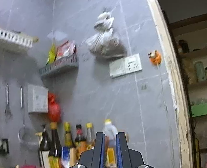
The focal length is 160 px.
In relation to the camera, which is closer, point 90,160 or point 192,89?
point 90,160

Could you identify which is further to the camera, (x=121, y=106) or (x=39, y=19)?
(x=39, y=19)

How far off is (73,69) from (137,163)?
97.1cm

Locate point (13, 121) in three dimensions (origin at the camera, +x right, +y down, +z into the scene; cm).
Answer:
(-49.4, 19.7, 78.5)

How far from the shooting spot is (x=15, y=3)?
37.01 inches

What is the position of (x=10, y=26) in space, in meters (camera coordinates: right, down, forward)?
(-0.598, -0.379, 0.887)

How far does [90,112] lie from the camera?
2.977 feet

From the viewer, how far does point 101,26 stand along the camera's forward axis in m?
0.840

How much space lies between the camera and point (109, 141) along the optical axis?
2.350 ft

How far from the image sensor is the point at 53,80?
1.114 m

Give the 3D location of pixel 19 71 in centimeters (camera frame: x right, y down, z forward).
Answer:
(-50.3, -7.7, 89.8)

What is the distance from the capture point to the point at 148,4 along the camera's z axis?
2.662 feet

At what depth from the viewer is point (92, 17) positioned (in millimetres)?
1006

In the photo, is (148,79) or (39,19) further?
(39,19)

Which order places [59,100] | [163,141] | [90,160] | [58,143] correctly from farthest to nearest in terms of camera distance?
1. [59,100]
2. [58,143]
3. [163,141]
4. [90,160]

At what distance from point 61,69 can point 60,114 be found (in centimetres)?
29.6

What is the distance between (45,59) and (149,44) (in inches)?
27.94

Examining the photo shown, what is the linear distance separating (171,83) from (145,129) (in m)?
0.247

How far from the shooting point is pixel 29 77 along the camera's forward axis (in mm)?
953

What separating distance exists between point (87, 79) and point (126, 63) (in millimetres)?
257

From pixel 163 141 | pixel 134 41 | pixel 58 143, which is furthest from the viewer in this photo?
pixel 134 41

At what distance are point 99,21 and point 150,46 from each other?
12.15 inches

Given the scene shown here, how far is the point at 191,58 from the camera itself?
1.836 meters
